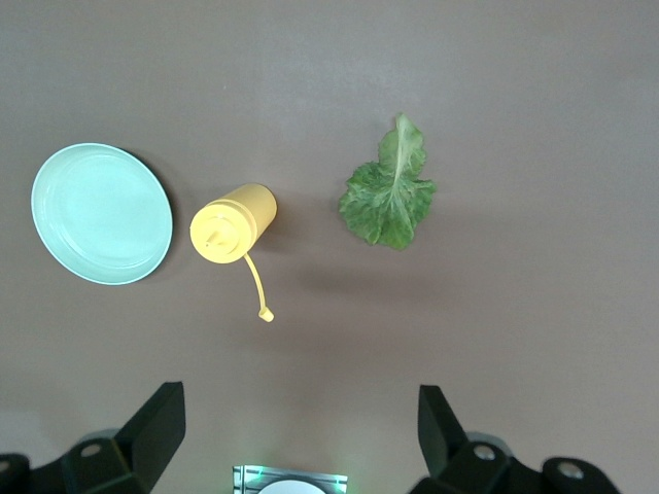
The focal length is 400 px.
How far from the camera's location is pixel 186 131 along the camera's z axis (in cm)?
53.2

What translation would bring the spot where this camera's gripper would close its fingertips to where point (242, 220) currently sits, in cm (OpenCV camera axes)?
(-7.8, -8.8, 23.1)

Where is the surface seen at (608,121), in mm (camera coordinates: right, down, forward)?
(348, -160, 498)

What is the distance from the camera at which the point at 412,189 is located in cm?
52.4

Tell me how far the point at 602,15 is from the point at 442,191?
0.889 feet

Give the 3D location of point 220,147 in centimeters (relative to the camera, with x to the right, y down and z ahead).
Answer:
(-15.0, -13.6, 53.5)

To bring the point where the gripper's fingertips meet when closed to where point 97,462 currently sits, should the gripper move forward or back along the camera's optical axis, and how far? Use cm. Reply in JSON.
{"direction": "back", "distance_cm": 6.3}

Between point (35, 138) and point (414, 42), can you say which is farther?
point (35, 138)

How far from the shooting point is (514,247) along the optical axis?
0.550 metres

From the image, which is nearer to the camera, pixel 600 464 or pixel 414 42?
pixel 414 42

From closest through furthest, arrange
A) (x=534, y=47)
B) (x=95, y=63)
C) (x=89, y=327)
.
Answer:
(x=534, y=47)
(x=95, y=63)
(x=89, y=327)

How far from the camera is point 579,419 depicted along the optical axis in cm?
62.0

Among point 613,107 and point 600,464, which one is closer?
point 613,107

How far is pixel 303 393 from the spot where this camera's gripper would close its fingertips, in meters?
0.503

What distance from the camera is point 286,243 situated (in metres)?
0.568

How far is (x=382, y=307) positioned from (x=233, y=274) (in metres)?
0.224

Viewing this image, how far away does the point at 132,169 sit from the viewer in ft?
1.774

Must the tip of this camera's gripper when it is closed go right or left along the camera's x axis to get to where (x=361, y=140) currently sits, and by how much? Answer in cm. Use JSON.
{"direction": "right", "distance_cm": 5.0}

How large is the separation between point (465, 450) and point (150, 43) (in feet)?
1.883

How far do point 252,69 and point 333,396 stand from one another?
19.39 inches

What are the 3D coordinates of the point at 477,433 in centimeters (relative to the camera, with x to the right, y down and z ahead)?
(22.6, 28.8, 61.5)

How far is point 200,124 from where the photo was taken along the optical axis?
0.528 m

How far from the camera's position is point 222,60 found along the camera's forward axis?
505 millimetres

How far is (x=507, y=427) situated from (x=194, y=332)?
0.517 m

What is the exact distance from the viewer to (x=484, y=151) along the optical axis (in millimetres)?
517

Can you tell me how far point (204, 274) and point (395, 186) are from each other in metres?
0.304

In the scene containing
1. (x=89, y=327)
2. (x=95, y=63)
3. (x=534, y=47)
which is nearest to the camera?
(x=534, y=47)
